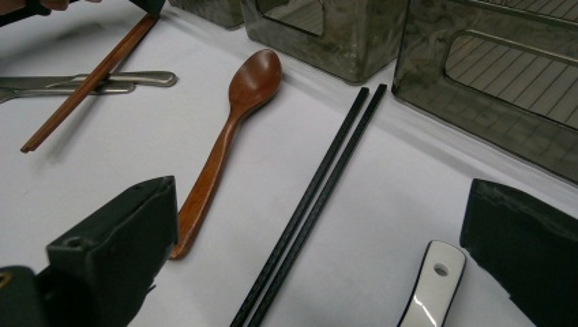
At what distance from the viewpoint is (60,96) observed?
0.939ft

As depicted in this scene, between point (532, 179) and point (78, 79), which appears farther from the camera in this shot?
point (78, 79)

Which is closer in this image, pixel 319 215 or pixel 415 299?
pixel 415 299

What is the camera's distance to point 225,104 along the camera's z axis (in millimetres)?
245

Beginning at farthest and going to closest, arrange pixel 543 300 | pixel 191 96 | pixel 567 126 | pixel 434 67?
pixel 191 96, pixel 434 67, pixel 567 126, pixel 543 300

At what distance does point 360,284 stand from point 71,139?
0.817ft

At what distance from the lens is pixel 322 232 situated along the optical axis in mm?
161

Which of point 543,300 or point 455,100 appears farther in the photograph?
point 455,100

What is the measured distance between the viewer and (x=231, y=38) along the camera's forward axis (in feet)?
1.044

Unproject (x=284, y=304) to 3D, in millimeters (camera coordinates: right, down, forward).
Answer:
(-2, 67, 140)

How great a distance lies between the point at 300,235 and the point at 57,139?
22.4 cm

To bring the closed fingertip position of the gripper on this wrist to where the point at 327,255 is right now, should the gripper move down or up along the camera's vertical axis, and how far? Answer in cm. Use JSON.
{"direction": "down", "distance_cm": 4.1}

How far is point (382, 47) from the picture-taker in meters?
0.229

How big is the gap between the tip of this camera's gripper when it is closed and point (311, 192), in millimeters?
65

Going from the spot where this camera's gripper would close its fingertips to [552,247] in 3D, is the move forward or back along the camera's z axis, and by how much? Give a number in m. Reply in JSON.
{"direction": "back", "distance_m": 0.050}

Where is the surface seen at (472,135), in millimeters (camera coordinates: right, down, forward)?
(118, -18, 189)

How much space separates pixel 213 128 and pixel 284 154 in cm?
6.4

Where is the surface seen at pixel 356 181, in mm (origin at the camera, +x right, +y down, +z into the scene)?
(41, 11, 179)

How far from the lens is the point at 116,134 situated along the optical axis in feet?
0.784

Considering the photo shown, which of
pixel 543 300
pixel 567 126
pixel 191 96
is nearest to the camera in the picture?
pixel 543 300

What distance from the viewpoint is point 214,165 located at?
0.633 ft

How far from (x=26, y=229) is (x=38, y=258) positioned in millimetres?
28

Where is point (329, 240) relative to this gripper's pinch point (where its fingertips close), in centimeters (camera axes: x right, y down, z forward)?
(1.3, 3.4, 4.5)

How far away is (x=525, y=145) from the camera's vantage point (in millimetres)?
168

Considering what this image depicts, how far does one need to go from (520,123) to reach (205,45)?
0.941 ft

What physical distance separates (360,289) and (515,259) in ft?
0.265

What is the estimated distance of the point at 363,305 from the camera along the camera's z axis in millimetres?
135
